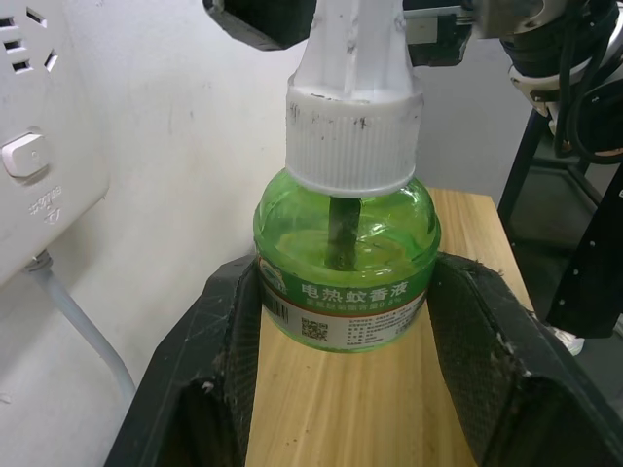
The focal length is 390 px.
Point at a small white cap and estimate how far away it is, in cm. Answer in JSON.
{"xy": [355, 101], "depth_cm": 6.3}
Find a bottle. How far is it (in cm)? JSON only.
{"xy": [347, 231], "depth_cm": 7.4}
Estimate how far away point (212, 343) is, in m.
0.063
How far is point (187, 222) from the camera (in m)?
0.288
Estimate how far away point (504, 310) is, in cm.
6.7
